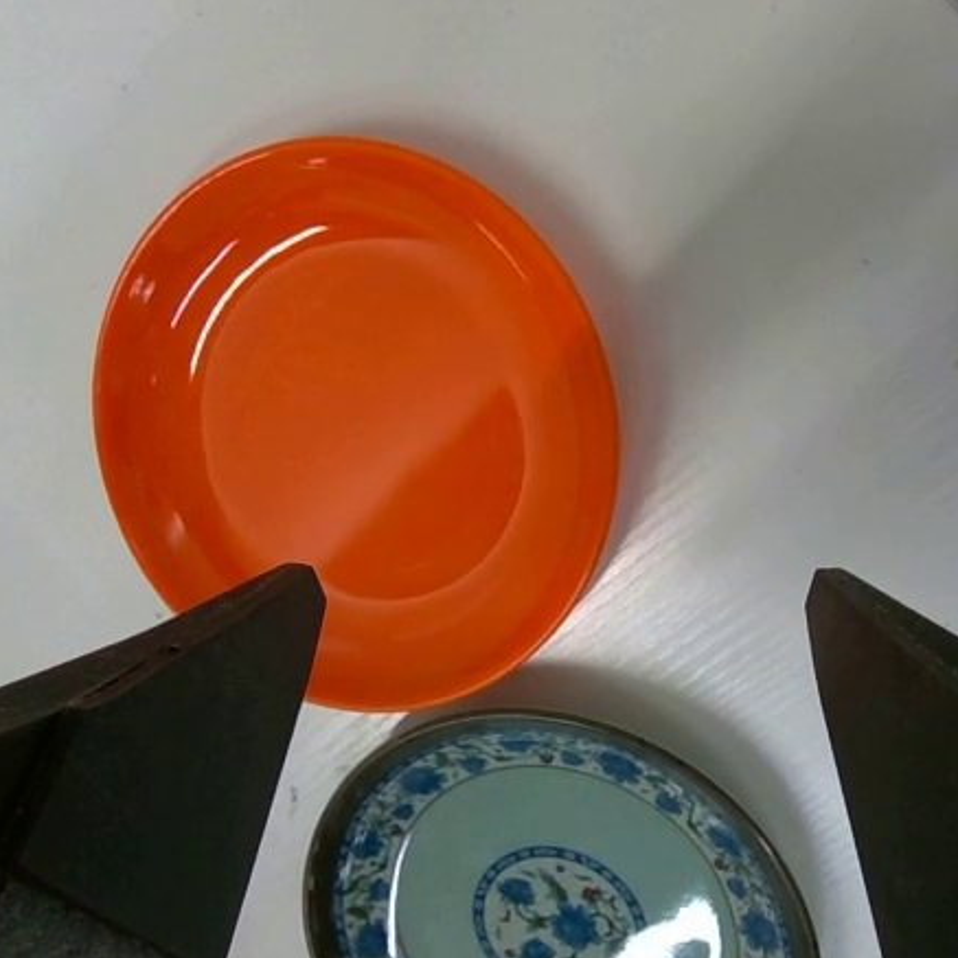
Question: Relative to the photo, should the orange plate at <351, 382> be pushed down or up so it arrives at the blue-patterned plate at <514, 860>?
Answer: Down.

Question: To bring the blue-patterned plate at <514, 860> to the orange plate at <351, 382>, should the robot move it toward the left or the right side of the image?
Answer: Left.

